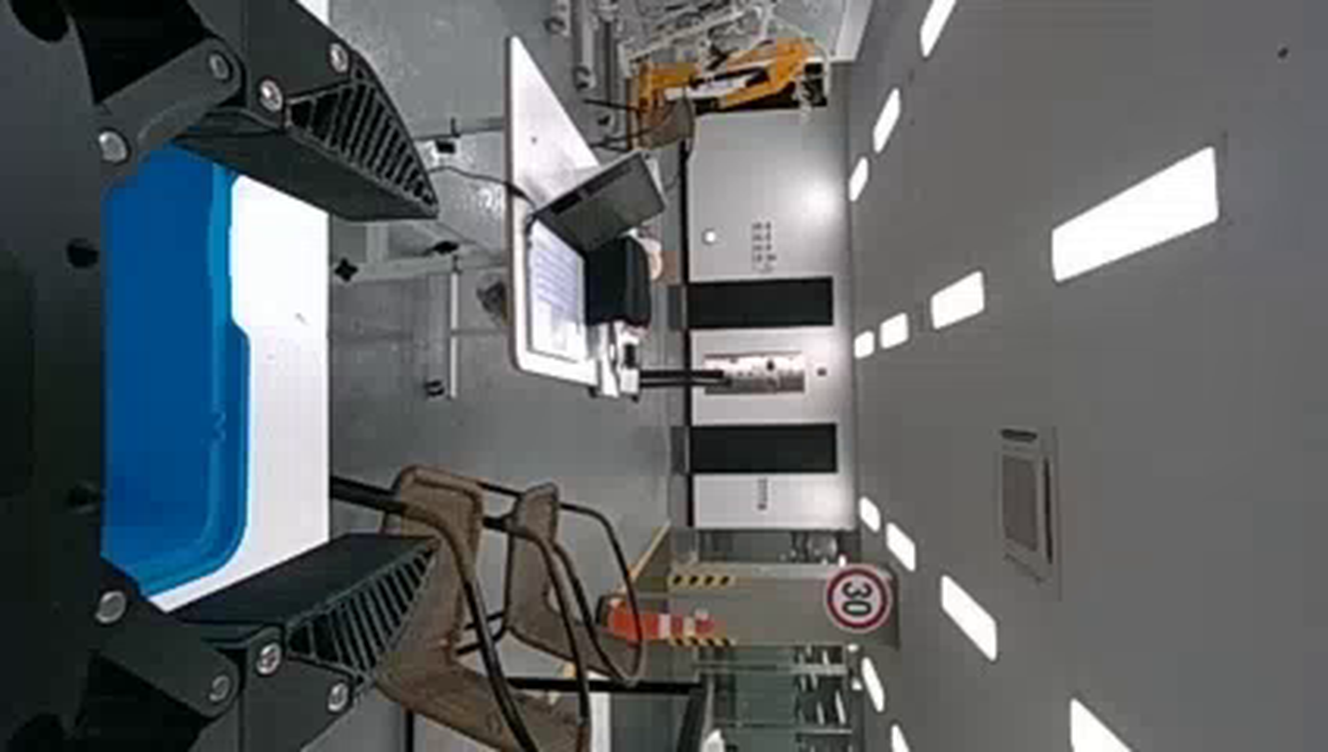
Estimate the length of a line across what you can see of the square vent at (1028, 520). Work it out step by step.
True size ~ 83.8 cm
Endpoints: (1028, 430), (1028, 574)
Size in the image = 574 - 430 = 144 px
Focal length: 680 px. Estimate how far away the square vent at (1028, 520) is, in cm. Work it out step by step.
Depth = focal length * true size / size in the image = 680 * 83.8 / 144 = 395.7 cm
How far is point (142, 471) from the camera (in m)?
0.332
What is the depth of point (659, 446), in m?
8.256
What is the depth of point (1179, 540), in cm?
264.5
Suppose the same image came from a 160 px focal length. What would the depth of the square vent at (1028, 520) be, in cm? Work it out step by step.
Depth = focal length * true size / size in the image = 160 * 83.8 / 144 = 93.1 cm
